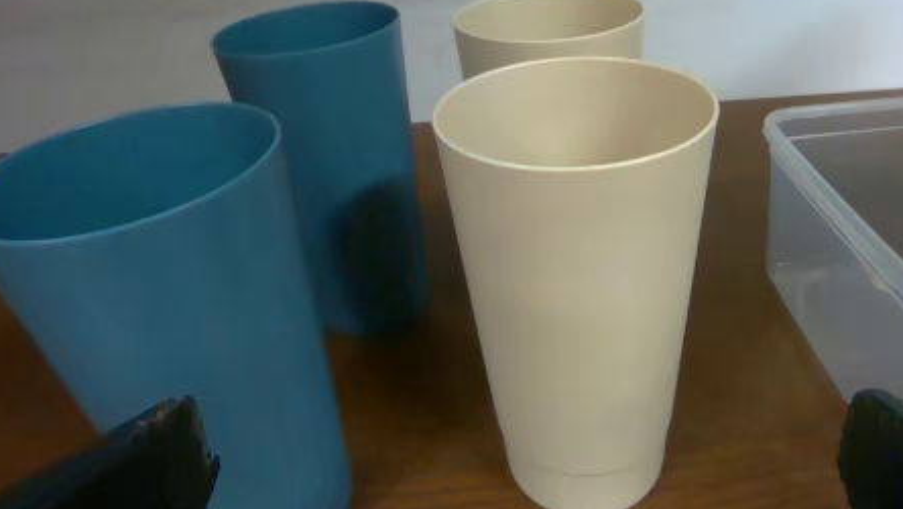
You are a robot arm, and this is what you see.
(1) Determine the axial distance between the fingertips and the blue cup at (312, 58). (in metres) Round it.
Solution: Looks like 0.21 m.
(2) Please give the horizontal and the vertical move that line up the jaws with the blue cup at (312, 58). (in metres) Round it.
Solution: Move the gripper 0.09 m to the left and 0.00 m up.
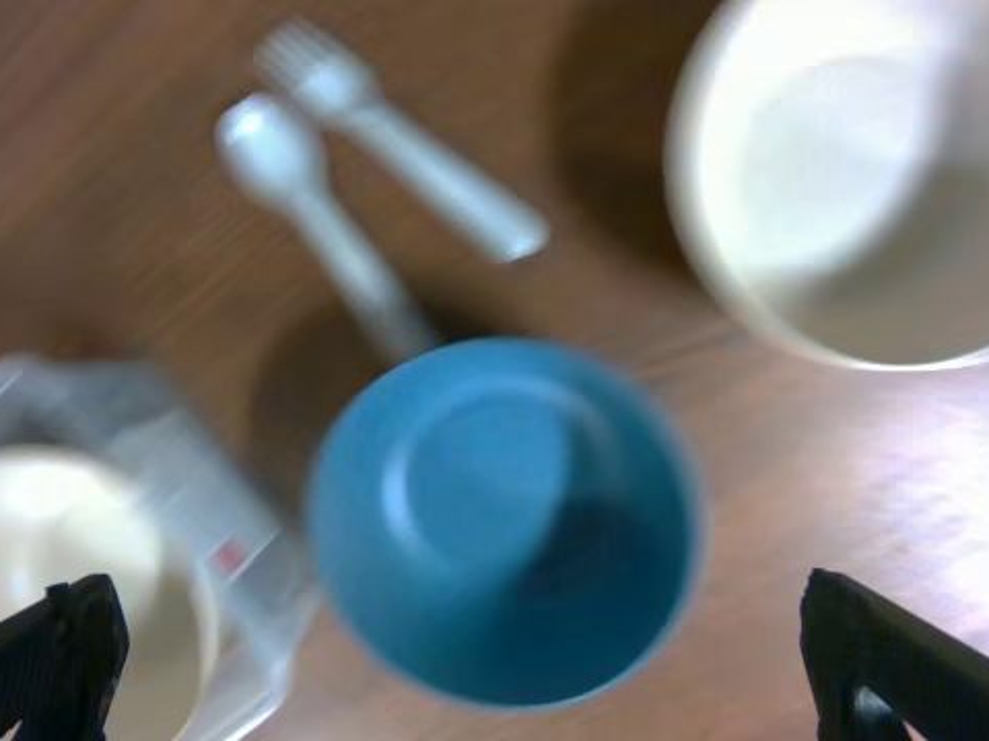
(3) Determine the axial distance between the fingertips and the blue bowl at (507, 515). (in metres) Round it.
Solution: Looks like 0.21 m.
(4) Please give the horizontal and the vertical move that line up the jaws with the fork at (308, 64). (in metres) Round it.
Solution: Move the gripper 0.07 m to the left and 0.07 m up.
